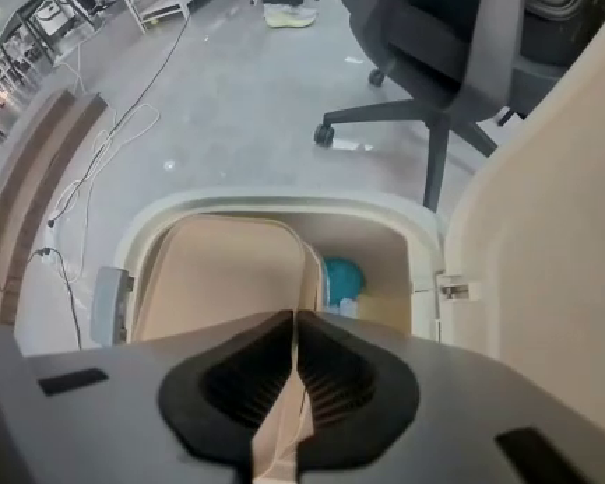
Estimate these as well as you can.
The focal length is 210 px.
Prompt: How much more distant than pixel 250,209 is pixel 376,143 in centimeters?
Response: 43.5 centimetres

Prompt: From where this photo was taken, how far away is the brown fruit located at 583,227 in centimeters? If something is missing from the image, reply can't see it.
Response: can't see it

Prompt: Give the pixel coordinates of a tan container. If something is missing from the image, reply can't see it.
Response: 222,273

